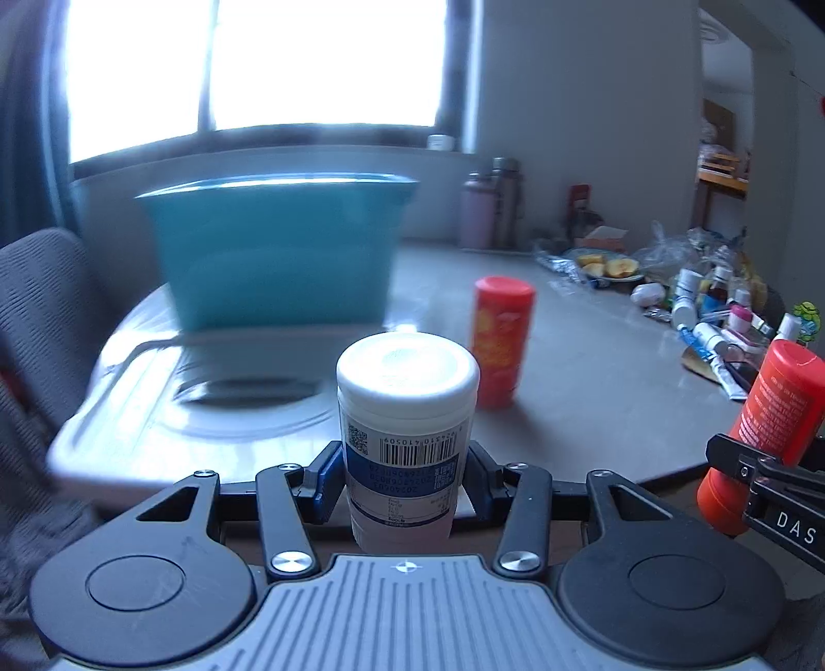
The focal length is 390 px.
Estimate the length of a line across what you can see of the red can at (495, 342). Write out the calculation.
True size ≈ 4.5 cm
Opposite edges: (472, 341), (524, 344)
Apparent size = √((524 − 472)² + (344 − 341)²) = 52 px
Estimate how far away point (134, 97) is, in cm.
77.6
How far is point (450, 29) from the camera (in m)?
0.846
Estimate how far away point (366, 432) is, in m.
0.113
